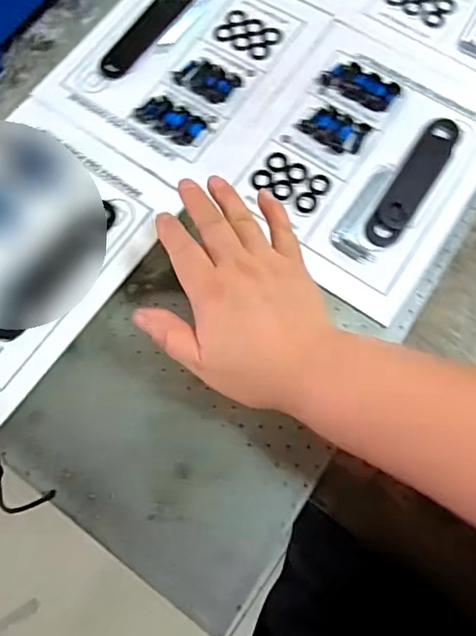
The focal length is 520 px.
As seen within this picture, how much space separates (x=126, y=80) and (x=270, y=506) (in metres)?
0.384

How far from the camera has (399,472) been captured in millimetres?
276

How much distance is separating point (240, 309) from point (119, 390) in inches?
5.85

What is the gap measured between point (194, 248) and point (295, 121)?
18.2 cm

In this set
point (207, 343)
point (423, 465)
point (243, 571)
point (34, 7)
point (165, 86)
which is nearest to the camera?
point (423, 465)

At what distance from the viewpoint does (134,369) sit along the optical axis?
408 mm

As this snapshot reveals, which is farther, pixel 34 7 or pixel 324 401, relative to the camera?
pixel 34 7

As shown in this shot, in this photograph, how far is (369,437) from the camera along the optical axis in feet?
0.921

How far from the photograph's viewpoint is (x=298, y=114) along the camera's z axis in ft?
1.449

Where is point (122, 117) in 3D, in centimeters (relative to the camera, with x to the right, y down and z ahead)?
(-10.4, -18.0, 45.9)

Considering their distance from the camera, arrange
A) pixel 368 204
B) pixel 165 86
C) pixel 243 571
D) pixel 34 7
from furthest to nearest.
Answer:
pixel 34 7, pixel 165 86, pixel 368 204, pixel 243 571

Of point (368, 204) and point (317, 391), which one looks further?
point (368, 204)

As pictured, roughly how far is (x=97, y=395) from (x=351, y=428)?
207mm

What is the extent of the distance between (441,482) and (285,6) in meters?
0.434

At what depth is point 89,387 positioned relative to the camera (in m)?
0.409

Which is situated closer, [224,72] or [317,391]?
[317,391]

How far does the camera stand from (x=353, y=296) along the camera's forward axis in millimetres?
403

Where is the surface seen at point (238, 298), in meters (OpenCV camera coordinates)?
(0.000, -0.012, 0.305)

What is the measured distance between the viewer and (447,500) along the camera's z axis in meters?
0.266

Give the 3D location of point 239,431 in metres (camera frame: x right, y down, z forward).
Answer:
(0.001, 0.081, 0.390)

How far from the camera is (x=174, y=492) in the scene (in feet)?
1.271

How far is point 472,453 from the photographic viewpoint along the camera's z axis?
0.865 feet

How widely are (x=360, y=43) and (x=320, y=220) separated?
0.184 meters
